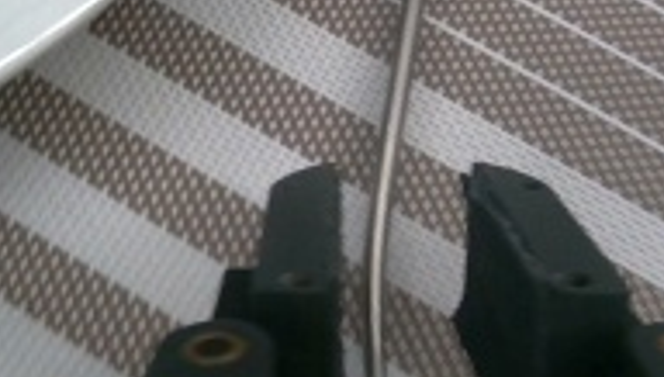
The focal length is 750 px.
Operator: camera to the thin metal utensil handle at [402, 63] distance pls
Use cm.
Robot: Approximately 13.5 cm.
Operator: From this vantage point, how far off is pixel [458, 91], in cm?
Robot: Approximately 13.6 cm.
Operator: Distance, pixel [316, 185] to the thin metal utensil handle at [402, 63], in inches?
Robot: Approximately 1.9 in.
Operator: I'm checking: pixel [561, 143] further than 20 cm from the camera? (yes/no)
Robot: No.
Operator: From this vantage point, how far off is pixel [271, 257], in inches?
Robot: Approximately 3.1 in.
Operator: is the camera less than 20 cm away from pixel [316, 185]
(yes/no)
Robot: Yes.
